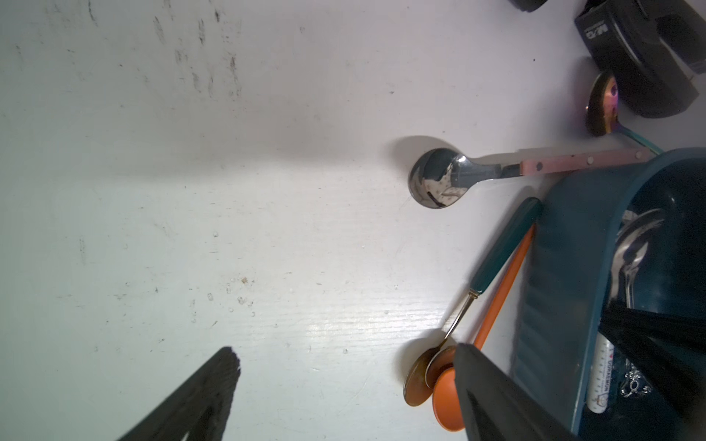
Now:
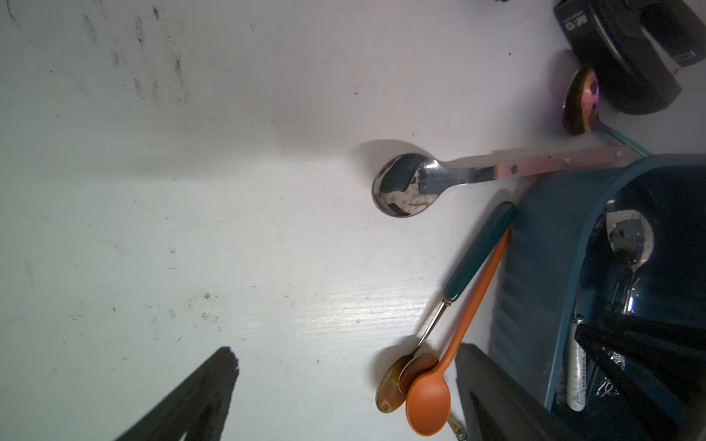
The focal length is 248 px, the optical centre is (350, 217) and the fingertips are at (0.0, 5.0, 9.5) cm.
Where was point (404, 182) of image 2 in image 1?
[438, 173]
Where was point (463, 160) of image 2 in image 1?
[490, 157]
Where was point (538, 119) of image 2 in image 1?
[561, 121]
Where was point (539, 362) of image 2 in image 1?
[571, 355]
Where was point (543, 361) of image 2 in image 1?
[575, 355]
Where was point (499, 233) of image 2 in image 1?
[526, 227]
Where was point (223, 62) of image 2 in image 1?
[273, 60]
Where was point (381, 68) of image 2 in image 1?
[415, 69]
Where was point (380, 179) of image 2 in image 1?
[420, 168]
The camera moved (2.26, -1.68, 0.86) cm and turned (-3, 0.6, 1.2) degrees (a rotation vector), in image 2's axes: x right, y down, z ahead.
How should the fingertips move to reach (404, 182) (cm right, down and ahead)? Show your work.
In image 1: (438, 173)
Lens distortion: small
With the camera's turn undone = (438, 173) rotated by (3, -0.6, -1.2) degrees = (435, 158)
Disparity in x = 435 - 404 = 31 px
Pixels from centre = 435 - 350 = 85 px
Depth = (focal length * move right - pixels from centre * move ahead) / disparity = (248 * 2.26 - 85 * 0.86) / 31 = (560.48 - 73.1) / 31 = 487.38 / 31 = 15.7 cm
Right of the camera = (x - centre x) * depth / focal length = (404 - 350) * 15.7 / 248 = 3.4 cm
Down from the camera = (y - centre y) * depth / focal length = (182 - 217) * 15.7 / 248 = -2.2 cm
From the fingertips = (right, down, depth) - fingertips = (3.4, -2.2, 15.7) - (0.0, 5.0, 9.5) = (3.4, -7.2, 6.2) cm
Is that point where the fingertips would close? no
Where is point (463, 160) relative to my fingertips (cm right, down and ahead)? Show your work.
In image 1: (490, 157)
Lens distortion: small
With the camera's turn undone = (490, 157) rotated by (3, -0.6, -1.2) degrees = (487, 141)
Disparity in x = 487 - 463 = 24 px
Pixels from centre = 487 - 350 = 137 px
Depth = (focal length * move right - pixels from centre * move ahead) / disparity = (248 * 2.26 - 137 * 0.86) / 24 = (560.48 - 117.82) / 24 = 442.66 / 24 = 18.4 cm
Right of the camera: about 8.4 cm
Down from the camera: about -4.0 cm
From the fingertips = (right, down, depth) - fingertips = (8.4, -4.0, 18.4) - (0.0, 5.0, 9.5) = (8.4, -9.0, 8.9) cm
Is that point where the fingertips would close? no
